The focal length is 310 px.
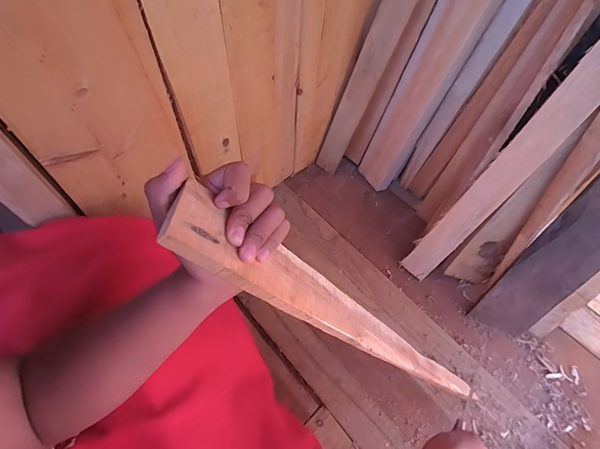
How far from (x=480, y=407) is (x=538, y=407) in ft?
0.360

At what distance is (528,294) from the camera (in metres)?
0.555

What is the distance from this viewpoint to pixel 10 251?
39.8cm

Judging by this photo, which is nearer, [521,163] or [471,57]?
[521,163]

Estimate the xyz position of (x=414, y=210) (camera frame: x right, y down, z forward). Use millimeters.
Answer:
(286, -36, 782)

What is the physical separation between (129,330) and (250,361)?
0.774ft

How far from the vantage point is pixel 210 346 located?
0.448m

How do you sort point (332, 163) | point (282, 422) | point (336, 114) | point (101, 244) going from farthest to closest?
1. point (332, 163)
2. point (336, 114)
3. point (282, 422)
4. point (101, 244)

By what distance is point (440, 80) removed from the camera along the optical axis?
2.025 ft

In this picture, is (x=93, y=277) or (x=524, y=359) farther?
(x=524, y=359)

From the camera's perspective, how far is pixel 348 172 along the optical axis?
2.756 feet

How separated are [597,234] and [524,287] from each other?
136mm

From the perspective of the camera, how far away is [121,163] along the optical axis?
457 millimetres

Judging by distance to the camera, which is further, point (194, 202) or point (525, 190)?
point (525, 190)

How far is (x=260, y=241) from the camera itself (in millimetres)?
265

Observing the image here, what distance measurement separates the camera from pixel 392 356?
38.7cm

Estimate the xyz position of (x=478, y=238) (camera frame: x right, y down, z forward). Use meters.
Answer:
(0.349, 0.027, 0.614)

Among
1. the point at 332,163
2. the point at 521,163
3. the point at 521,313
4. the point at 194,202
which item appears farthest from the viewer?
the point at 332,163

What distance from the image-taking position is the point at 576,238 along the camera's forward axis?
0.491 meters

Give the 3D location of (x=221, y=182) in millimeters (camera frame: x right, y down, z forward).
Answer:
(-63, -34, 252)

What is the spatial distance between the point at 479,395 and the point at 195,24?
0.745 m

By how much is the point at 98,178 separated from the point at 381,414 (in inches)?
22.91

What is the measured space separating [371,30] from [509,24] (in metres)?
0.243
